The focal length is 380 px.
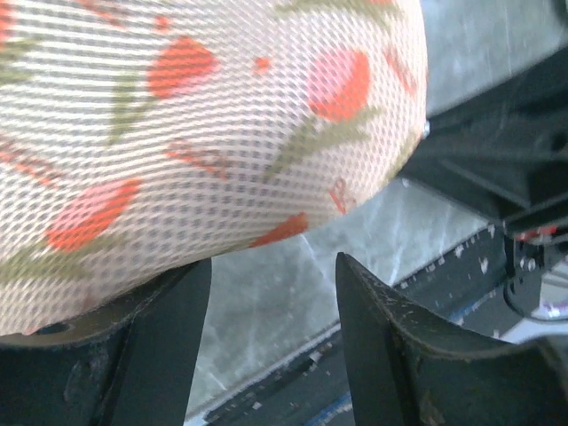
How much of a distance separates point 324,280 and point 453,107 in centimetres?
12.7

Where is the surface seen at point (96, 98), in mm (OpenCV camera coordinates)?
(-49, -30, 101)

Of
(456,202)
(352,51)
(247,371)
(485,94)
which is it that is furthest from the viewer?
(247,371)

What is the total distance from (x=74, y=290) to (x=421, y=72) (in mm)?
139

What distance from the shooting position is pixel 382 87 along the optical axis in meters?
0.131

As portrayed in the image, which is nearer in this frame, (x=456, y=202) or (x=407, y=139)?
(x=407, y=139)

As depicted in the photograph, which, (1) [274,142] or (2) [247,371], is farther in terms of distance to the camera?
(2) [247,371]

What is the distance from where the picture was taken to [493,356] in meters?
0.041

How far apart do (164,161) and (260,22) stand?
0.053m

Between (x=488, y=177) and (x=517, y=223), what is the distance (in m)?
0.033

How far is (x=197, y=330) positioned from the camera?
129mm

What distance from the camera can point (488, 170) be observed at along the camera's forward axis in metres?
0.168

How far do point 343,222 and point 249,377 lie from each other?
0.361 feet

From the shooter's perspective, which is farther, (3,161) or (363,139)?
(363,139)

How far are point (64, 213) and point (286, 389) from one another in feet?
0.640

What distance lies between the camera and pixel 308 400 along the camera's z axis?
25.8 cm

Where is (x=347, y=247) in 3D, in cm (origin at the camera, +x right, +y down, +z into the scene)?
(4.1, 2.2, 24.5)

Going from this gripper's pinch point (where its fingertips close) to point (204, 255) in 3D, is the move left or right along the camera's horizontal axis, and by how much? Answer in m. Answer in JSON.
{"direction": "left", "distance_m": 0.019}

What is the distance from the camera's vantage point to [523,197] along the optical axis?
0.558ft

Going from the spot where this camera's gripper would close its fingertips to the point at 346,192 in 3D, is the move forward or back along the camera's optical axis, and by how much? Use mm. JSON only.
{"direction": "back", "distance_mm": 20}

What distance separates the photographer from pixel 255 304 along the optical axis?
22.1cm

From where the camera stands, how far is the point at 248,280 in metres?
0.215

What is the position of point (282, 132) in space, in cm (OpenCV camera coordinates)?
(0.0, -2.4, 11.4)

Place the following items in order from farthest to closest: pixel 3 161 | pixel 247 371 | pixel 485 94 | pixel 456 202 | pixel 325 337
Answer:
1. pixel 325 337
2. pixel 247 371
3. pixel 456 202
4. pixel 485 94
5. pixel 3 161

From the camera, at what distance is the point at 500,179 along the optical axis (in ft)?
0.555

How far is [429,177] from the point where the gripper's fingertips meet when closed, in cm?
9.0

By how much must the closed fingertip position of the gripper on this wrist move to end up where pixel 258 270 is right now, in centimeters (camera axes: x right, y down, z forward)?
(-0.9, 1.4, 6.8)
